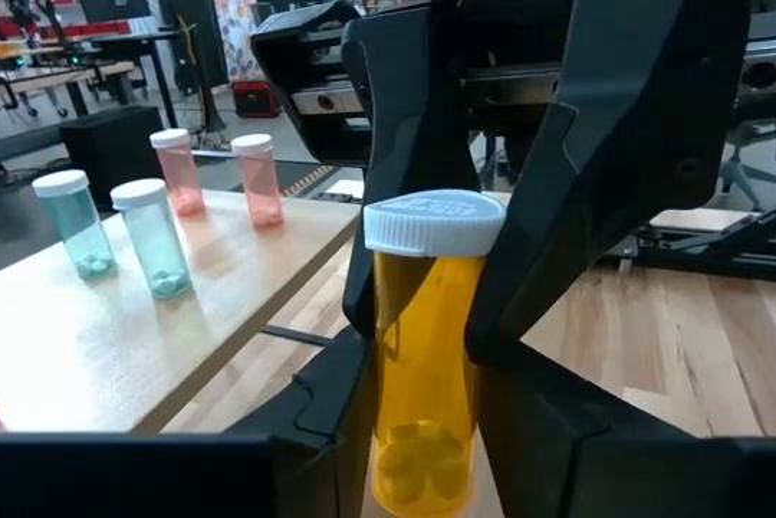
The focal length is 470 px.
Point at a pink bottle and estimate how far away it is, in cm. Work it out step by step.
Location: (252, 146)
Edges: (249, 135), (272, 225)
Apparent span = √((272 − 249)² + (225 − 135)²) = 93 px
True span ≈ 6.3 cm
Distance from the camera = focal length × true span ÷ apparent span = 470 × 6.3 ÷ 93 = 31.8 cm
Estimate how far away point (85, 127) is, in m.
2.67
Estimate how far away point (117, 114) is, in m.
2.89
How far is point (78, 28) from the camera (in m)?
3.25
